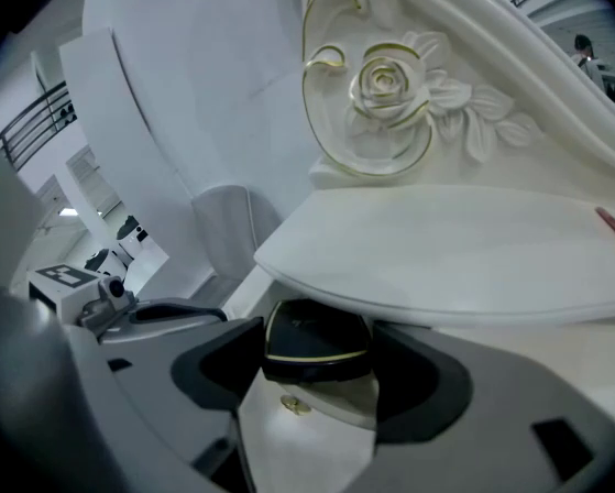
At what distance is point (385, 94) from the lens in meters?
0.085

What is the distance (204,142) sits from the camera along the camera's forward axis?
336mm

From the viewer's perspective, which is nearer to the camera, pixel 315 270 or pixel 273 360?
pixel 273 360

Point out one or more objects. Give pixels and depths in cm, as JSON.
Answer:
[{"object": "black compact", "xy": [317, 351], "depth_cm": 9.6}]

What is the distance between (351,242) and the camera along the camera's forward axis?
125mm

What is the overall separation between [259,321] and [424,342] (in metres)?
0.096

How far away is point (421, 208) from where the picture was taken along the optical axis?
0.395 ft

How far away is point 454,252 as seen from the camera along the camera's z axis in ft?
0.269

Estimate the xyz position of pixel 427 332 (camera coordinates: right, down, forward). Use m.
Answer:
(0.064, 0.048, 0.072)

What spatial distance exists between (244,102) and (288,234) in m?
0.244

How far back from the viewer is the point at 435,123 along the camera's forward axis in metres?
0.092

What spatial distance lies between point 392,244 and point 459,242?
4.7 cm

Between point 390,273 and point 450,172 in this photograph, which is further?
point 450,172

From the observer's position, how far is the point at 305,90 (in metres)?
0.121

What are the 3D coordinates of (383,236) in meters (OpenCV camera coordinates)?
(0.057, -0.008, 0.117)

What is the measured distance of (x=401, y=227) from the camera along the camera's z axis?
116 mm

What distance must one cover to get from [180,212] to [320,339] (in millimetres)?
787

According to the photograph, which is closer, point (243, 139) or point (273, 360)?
point (273, 360)
